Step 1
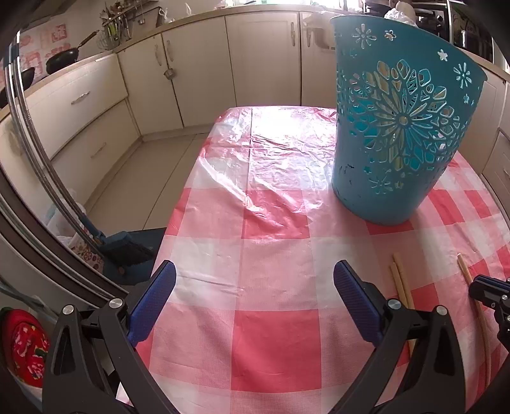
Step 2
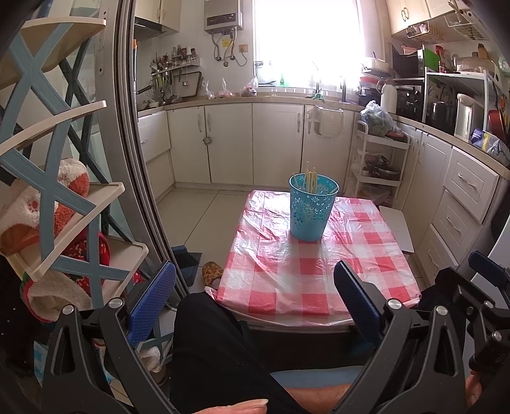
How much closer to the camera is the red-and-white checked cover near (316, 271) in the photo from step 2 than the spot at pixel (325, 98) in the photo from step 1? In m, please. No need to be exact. 0.48 m.
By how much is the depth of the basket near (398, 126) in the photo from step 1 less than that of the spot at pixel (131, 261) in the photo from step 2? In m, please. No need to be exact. 0.27 m.
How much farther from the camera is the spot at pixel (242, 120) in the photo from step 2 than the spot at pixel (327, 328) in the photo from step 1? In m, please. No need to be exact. 1.22 m.
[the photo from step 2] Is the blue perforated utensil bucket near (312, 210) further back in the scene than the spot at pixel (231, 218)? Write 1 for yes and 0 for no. 0
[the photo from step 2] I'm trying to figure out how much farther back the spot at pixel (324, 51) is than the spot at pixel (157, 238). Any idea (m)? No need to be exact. About 0.83 m.
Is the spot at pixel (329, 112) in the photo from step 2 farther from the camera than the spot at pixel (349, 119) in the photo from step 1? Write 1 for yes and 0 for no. 1
